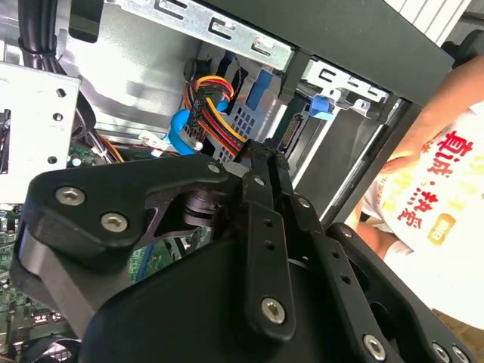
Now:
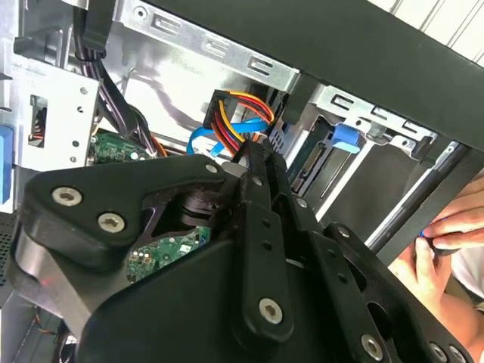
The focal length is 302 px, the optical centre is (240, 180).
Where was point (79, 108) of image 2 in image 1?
[56, 115]
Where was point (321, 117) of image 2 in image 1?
[295, 90]
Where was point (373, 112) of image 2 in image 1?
[349, 81]
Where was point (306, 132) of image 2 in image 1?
[284, 107]
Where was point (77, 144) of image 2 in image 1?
[54, 160]
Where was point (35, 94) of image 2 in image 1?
out of view
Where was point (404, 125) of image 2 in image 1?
[369, 89]
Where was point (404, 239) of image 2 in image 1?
[363, 187]
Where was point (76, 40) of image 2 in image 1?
[26, 26]
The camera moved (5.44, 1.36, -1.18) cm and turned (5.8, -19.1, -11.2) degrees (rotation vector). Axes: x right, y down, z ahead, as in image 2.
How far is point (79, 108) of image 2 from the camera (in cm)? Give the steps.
Match in image 1: (56, 115)
Lens distortion: small
With the camera's turn undone = (56, 115) rotated by (-5.8, 19.1, 11.2) degrees = (187, 132)
Disparity in x = 187 − 79 = 108 px
Pixels from centre = 187 − 240 = -53 px
Depth = (focal length × move right − pixels from centre × move ahead) ÷ disparity = (302 × 5.44 − (-53) × (-1.18)) ÷ 108 = (1642.88 − 62.54) ÷ 108 = 1580.34 ÷ 108 = 14.6 cm
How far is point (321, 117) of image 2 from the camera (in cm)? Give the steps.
Match in image 1: (295, 90)
Lens distortion: small
With the camera's turn undone = (295, 90) rotated by (-5.8, 19.1, 11.2) degrees = (423, 137)
Disparity in x = 423 − 321 = 102 px
Pixels from centre = 423 − 240 = 183 px
Depth = (focal length × move right − pixels from centre × move ahead) ÷ disparity = (302 × 5.44 − 183 × (-1.18)) ÷ 102 = (1642.88 − (-215.94)) ÷ 102 = 1858.82 ÷ 102 = 18.2 cm
